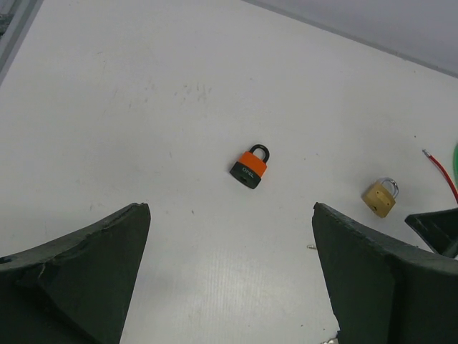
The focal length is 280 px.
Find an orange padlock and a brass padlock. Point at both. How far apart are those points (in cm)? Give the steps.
Orange padlock: pixel (248, 170), depth ~ 41.1 cm
Brass padlock: pixel (379, 198), depth ~ 46.5 cm
Gap across the image ~ 22.8 cm
Depth gap = 46.5 - 41.1 = 5.4 cm
Straight-line distance = sqrt(gap across the image**2 + depth gap**2) = sqrt(22.8**2 + 5.4**2) = 23.4 cm
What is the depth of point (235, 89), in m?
0.476
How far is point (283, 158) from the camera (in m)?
0.460
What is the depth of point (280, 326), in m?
0.379
